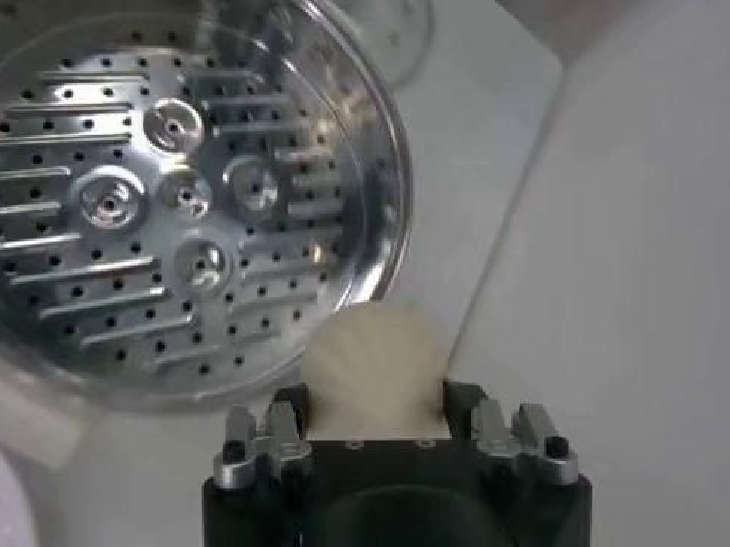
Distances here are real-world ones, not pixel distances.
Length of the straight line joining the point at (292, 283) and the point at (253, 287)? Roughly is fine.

Straight line: 1 inch.

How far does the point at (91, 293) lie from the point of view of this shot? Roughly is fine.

Close to 12 inches.

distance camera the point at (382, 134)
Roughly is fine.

The depth is 14 inches.

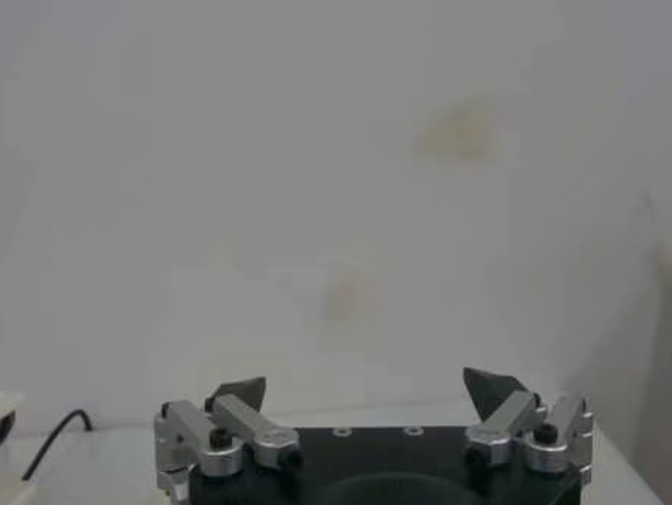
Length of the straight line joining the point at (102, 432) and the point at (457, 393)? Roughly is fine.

Straight line: 18 inches.

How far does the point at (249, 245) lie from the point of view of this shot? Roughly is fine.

Close to 23 inches.

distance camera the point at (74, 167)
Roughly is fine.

The depth is 22 inches.

